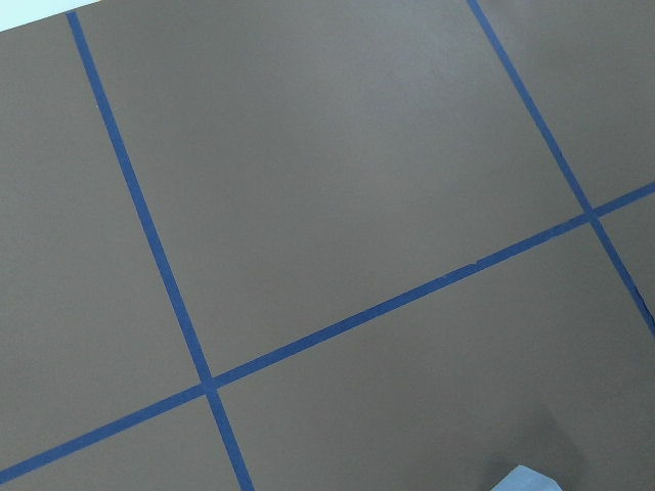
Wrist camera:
In terms of distance to the camera, between the surface at (558, 139) and the surface at (117, 412) the larger belongs to the surface at (558, 139).
As far as I can tell, the surface at (150, 312) is 423 mm from the camera.
The distance between the camera and the surface at (79, 181) comes out to 441 mm.
The vector from the surface at (328, 82) to the surface at (150, 312) has a length of 282 mm.
The depth of the surface at (328, 82) is 484 mm.
The direct distance between the surface at (61, 87) and the surface at (79, 181) works out to 99 mm.
Looking through the camera, the surface at (61, 87) is about 459 mm away.
From the viewpoint of this photo, the surface at (104, 257) is 429 mm away.
